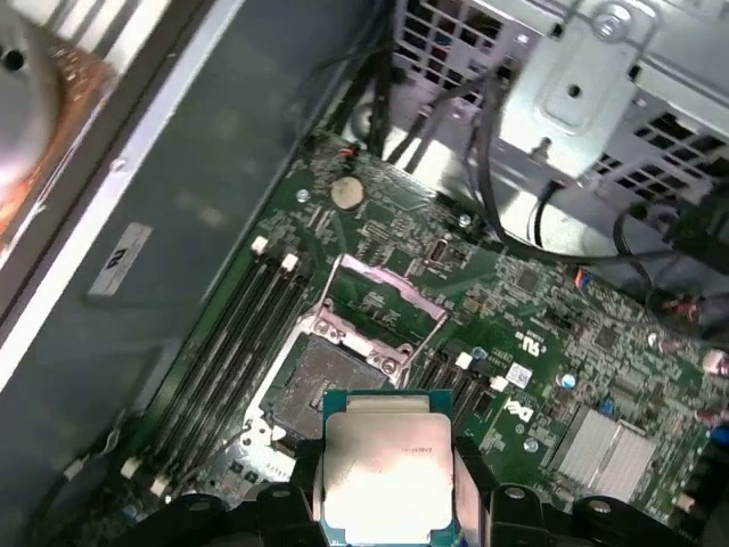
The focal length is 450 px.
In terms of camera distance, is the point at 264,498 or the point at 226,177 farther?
the point at 226,177

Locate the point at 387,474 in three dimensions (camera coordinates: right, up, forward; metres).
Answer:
(0.009, -0.065, 0.150)

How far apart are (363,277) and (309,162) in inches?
3.15

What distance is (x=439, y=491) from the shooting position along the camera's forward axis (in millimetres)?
150

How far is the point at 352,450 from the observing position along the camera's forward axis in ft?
0.495

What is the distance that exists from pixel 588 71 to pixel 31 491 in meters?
0.312

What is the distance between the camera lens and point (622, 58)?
0.202m

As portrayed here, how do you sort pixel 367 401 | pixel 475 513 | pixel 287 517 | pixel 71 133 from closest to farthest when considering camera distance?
pixel 287 517
pixel 475 513
pixel 367 401
pixel 71 133

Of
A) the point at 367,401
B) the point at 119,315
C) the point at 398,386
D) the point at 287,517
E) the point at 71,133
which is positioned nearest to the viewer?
the point at 287,517

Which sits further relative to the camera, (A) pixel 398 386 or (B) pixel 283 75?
(A) pixel 398 386

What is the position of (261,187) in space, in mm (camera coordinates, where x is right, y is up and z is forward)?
(-59, 53, 263)

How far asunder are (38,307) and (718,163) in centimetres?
29.2

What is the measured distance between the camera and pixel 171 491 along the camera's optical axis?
25.7 centimetres

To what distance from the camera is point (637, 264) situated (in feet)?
0.871

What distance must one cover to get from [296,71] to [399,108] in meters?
0.102

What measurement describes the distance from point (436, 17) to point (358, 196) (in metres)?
0.104

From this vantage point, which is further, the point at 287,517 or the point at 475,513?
the point at 475,513

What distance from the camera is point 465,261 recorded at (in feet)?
0.912

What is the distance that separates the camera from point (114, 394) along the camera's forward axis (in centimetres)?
22.9

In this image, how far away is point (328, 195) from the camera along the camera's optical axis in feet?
0.923

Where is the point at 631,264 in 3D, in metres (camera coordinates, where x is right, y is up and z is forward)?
(0.163, 0.008, 0.271)

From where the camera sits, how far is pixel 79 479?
0.236 meters

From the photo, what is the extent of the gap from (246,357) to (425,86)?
211 millimetres
